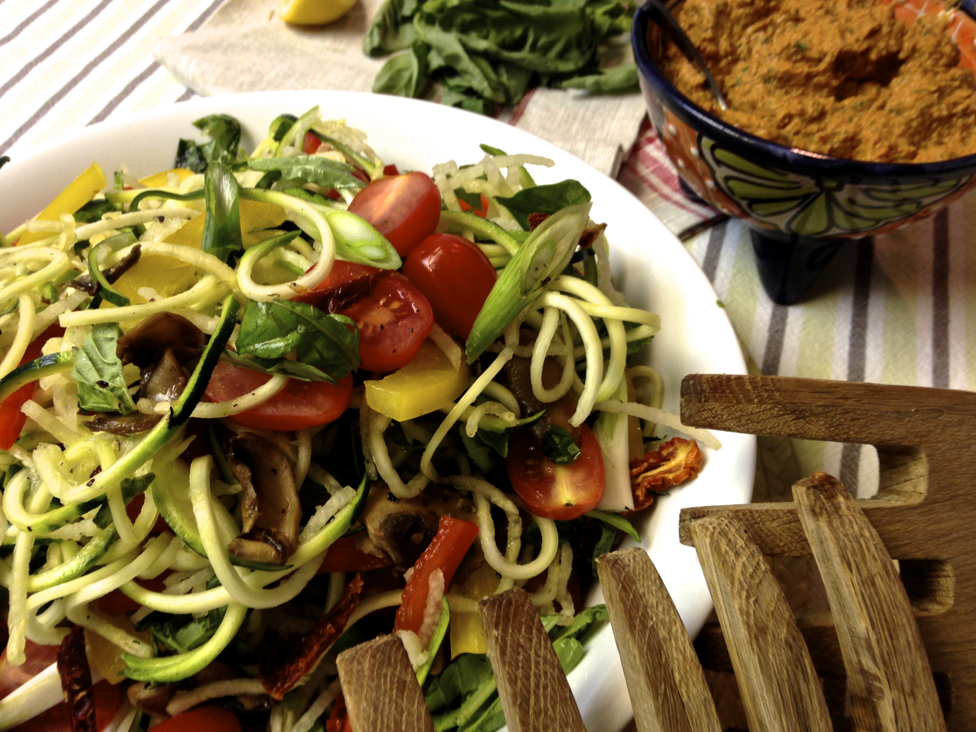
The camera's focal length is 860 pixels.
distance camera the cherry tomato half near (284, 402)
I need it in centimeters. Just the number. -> 19.6
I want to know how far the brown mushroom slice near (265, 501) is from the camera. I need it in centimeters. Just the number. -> 19.5
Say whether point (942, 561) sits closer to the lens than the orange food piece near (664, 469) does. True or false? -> true
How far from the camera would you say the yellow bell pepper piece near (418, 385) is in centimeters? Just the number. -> 19.8
